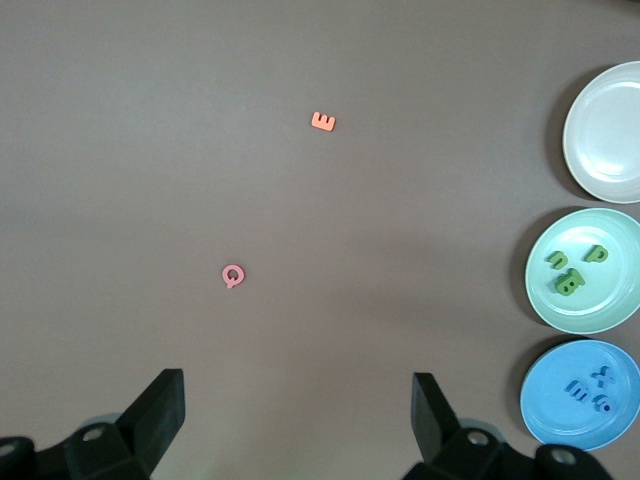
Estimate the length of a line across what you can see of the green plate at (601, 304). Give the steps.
Real size ≈ 19.4 cm
Opposite edges: (582, 210), (582, 333)
Size in the image = 333 − 210 = 123 px
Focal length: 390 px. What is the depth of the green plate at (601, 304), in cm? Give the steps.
Distance from the camera = focal length × real size ÷ size in the image = 390 × 19.4 ÷ 123 = 61.5 cm
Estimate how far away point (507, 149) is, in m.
0.58
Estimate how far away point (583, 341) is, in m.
0.61
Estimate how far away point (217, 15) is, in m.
0.55
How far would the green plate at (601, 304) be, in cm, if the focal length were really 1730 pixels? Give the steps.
Distance from the camera = focal length × real size ÷ size in the image = 1730 × 19.4 ÷ 123 = 272.9 cm
